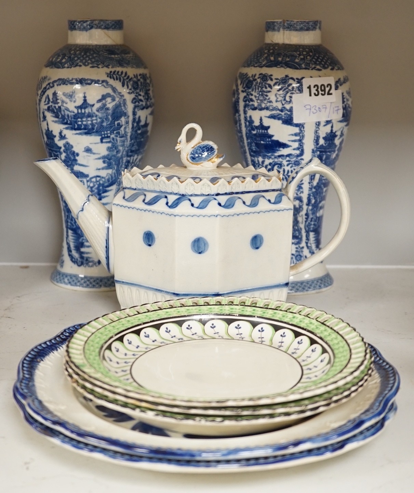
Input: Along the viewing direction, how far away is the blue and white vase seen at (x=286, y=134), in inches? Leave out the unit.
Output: 37.5
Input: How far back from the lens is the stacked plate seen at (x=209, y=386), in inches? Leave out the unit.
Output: 26.0
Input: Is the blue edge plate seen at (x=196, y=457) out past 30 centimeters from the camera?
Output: yes
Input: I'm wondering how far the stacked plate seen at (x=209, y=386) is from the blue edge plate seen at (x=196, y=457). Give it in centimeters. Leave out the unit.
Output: 7.9
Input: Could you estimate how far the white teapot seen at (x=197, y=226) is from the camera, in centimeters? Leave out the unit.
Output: 80.6
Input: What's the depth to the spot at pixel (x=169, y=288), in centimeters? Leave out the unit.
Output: 82.3
